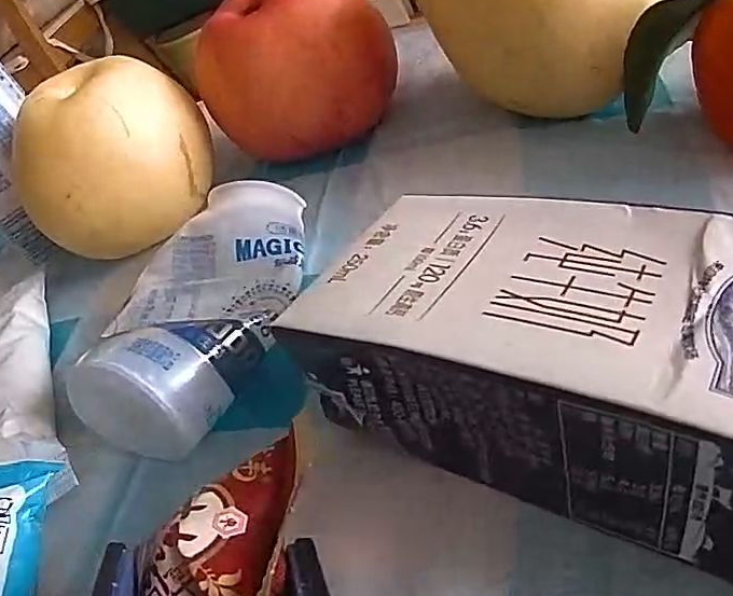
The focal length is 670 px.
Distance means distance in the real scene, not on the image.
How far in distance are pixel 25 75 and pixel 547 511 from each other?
4.391 feet

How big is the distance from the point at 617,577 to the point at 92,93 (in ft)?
0.71

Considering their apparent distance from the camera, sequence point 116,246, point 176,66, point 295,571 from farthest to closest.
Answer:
point 176,66 > point 116,246 > point 295,571

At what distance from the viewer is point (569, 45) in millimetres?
182

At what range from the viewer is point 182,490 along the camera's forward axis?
157 mm

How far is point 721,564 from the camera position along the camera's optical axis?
0.314 ft

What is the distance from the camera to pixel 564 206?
0.14m

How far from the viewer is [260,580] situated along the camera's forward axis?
101 millimetres

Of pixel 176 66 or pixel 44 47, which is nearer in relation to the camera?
pixel 44 47

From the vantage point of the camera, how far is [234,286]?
0.605 feet

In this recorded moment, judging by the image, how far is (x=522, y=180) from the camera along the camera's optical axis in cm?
19.6

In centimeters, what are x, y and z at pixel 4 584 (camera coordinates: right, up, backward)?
(-8.2, -6.6, -12.5)

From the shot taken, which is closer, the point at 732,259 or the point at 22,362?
the point at 732,259

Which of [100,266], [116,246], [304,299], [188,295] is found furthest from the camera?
[100,266]

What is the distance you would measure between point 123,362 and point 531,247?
0.10 m

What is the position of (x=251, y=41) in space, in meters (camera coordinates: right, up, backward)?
(-0.036, 0.090, -0.217)

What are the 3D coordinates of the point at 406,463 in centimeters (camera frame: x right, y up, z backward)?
(0.9, -3.6, -14.1)

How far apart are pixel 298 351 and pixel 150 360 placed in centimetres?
4.1

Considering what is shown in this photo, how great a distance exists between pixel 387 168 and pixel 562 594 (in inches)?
6.15

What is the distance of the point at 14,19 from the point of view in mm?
1059

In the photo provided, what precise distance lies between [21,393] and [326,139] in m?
0.14

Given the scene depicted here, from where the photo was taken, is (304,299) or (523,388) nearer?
(523,388)

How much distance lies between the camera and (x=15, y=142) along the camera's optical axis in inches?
8.94
